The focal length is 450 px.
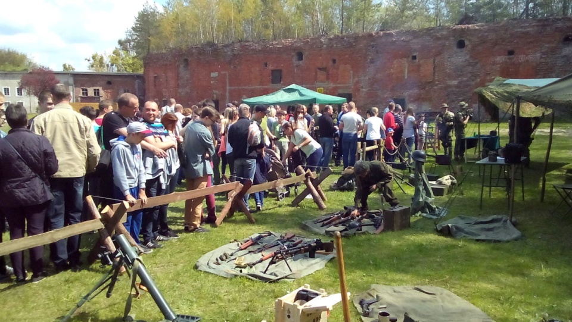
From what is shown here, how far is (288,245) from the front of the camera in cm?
563

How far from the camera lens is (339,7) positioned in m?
35.2

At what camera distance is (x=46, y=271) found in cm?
493

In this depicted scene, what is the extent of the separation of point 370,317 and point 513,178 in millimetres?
4126

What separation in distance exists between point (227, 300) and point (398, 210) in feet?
10.3

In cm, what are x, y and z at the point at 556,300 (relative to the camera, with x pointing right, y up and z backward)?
(258, -133, -425)

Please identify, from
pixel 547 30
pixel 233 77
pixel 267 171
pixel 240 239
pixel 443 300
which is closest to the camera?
pixel 443 300

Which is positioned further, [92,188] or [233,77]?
[233,77]

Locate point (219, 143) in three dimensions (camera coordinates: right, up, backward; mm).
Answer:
(-1417, 381, -9508)

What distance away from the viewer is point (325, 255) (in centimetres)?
538

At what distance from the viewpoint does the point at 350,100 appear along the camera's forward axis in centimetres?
2870

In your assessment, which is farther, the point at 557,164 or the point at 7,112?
the point at 557,164

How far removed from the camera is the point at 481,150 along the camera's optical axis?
13586mm

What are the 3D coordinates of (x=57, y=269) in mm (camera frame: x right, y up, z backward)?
(-2521, -1203, -4918)

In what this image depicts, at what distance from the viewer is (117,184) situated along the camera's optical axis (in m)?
5.08

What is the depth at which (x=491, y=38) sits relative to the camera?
24938 millimetres

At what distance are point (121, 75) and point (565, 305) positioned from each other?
40.7 m

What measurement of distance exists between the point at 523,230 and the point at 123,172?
223 inches

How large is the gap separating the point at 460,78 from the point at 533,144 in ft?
32.5

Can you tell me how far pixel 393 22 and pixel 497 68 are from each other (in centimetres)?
1609

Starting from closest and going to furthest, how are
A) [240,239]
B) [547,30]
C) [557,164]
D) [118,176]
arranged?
[118,176] < [240,239] < [557,164] < [547,30]

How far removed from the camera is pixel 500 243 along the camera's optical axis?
19.6 ft

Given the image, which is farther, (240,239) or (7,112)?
(240,239)
